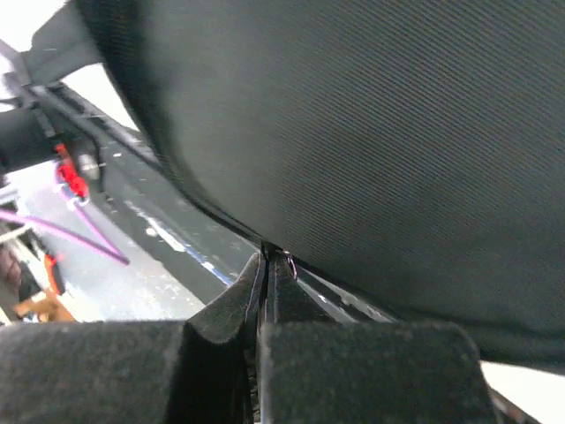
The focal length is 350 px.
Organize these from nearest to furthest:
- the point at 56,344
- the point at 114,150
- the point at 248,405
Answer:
1. the point at 56,344
2. the point at 248,405
3. the point at 114,150

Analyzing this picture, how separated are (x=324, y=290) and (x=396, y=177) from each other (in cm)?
13.2

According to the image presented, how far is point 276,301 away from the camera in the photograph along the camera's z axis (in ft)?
0.29

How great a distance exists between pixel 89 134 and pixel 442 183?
0.35m

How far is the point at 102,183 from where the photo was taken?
387 mm

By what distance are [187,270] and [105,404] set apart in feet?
1.09

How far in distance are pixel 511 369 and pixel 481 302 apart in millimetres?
66

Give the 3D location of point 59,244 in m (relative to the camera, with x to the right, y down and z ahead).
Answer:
(-0.435, 0.057, 0.659)

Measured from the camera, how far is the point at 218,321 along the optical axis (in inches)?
2.98

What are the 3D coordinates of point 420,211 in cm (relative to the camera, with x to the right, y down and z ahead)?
(5.0, -0.1, 12.7)

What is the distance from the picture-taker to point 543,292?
123 mm

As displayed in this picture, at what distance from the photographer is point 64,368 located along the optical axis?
3.1 centimetres

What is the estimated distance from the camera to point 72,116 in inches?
14.01

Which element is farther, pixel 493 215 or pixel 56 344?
pixel 493 215

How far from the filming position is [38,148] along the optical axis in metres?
0.38

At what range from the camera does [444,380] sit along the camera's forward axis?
0.03m

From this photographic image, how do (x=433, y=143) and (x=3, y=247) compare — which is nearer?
(x=433, y=143)

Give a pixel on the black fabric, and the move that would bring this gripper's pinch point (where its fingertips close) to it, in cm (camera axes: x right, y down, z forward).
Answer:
[371,132], offset (3.7, -4.9, -2.5)
